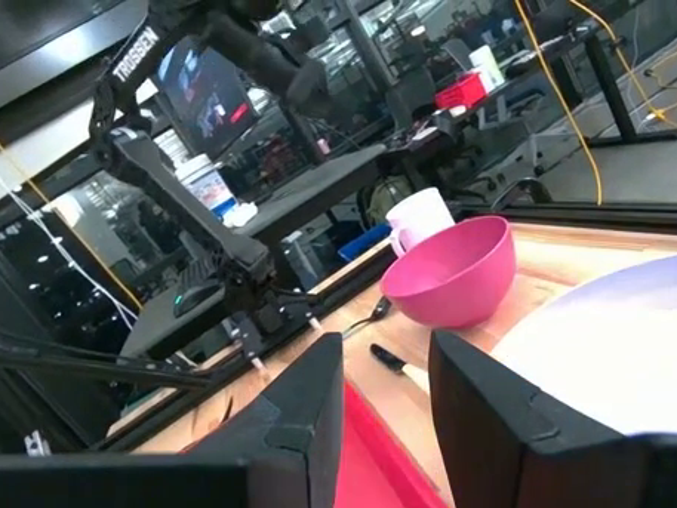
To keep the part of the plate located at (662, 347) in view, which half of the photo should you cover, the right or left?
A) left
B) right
A
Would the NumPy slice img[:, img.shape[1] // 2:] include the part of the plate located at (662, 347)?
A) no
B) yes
B
